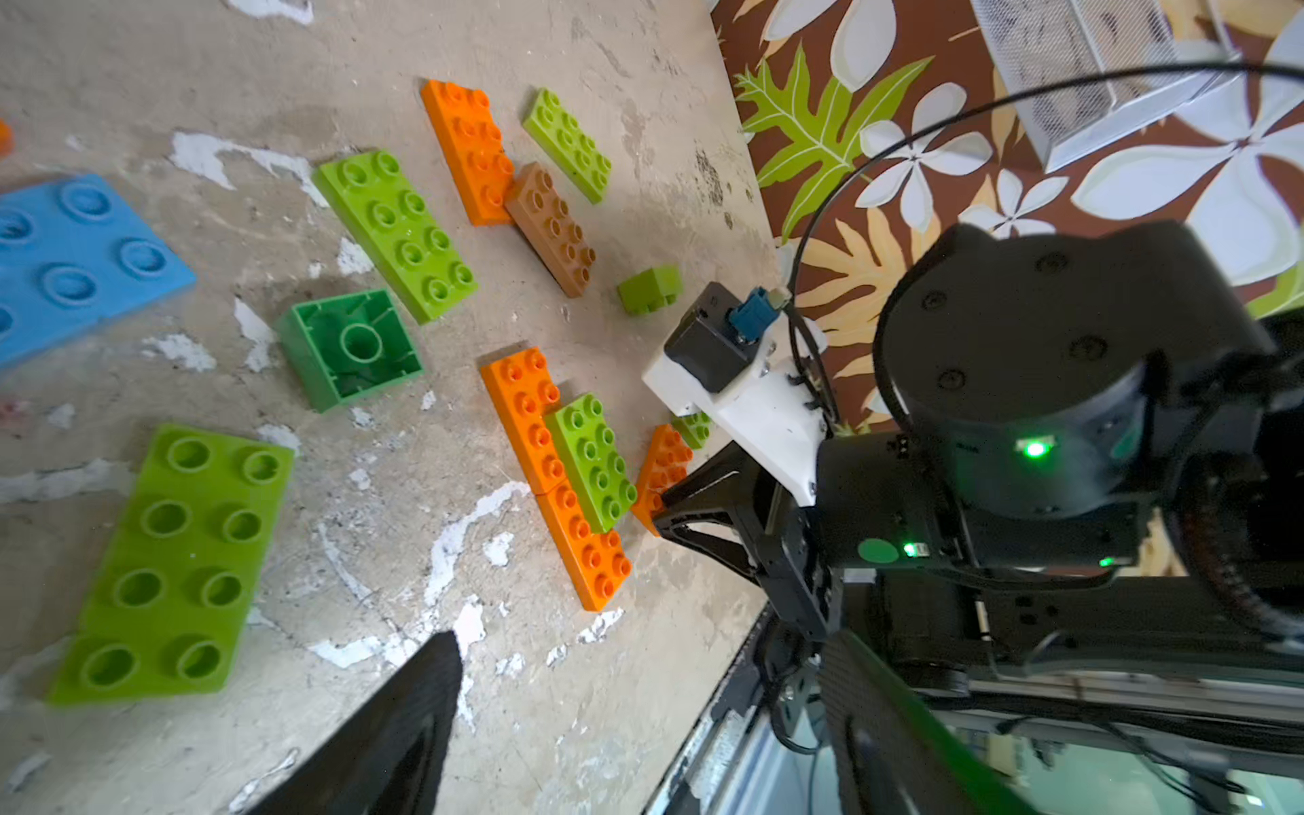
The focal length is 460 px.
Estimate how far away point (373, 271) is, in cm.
18.7
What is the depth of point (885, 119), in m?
0.573
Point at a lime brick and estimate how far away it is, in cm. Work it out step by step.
Position in the image: (377, 205)
Edge pixels: (365, 251), (426, 208)
Size in pixels = sqrt((426 - 365)**2 + (251 - 208)**2) = 75 px
Actual size ~ 3.0 cm
Distance from the camera = focal length * actual size / size in pixels = 460 * 3.0 / 75 = 18.4 cm
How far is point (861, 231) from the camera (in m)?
0.615
